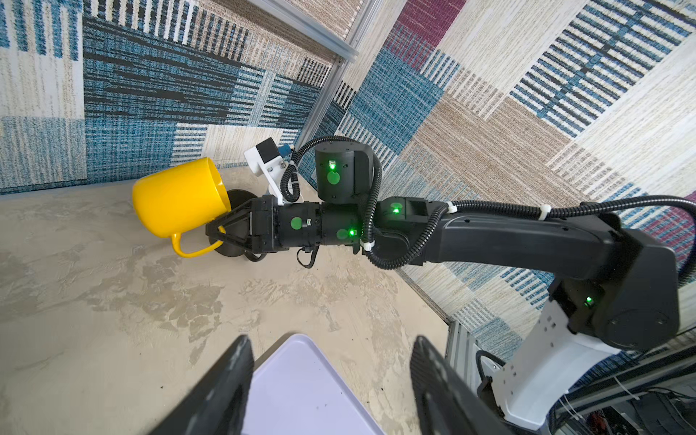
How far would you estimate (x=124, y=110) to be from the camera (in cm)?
41.1

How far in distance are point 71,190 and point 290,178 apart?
0.38 meters

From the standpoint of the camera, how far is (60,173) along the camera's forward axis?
394mm

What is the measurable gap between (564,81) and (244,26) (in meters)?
0.67

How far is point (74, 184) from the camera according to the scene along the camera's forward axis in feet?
1.38

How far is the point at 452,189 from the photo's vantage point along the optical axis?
689mm

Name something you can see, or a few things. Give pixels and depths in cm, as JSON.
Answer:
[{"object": "mug", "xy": [181, 203], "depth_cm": 29.7}]

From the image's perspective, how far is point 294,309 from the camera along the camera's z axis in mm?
466

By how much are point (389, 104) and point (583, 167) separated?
0.47 metres

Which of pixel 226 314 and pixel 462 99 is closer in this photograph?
pixel 226 314

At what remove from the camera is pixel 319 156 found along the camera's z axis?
27.8cm

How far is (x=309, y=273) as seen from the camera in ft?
1.81

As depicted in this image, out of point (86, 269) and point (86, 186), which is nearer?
point (86, 269)

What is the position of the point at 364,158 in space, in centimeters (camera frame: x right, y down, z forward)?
(3.2, -5.5, 27.4)

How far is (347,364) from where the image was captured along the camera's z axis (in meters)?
0.45

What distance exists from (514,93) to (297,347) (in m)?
0.69

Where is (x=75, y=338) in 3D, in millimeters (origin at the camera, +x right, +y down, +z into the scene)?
(-306, 141, 285)

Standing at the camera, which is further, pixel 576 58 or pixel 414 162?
pixel 414 162
